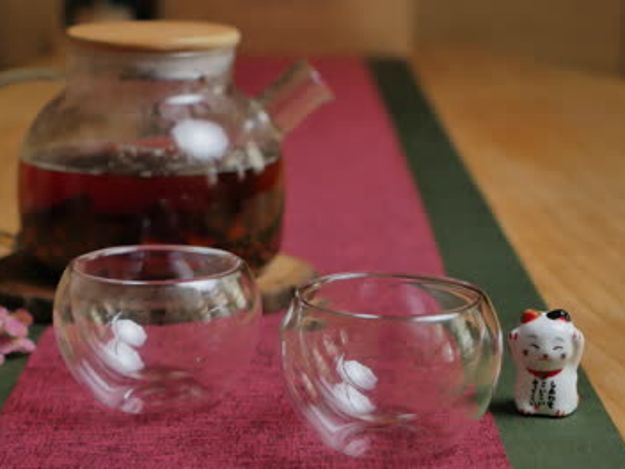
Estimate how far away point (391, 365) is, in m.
0.616
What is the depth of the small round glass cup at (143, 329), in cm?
66.3
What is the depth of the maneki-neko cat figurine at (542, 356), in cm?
65.2
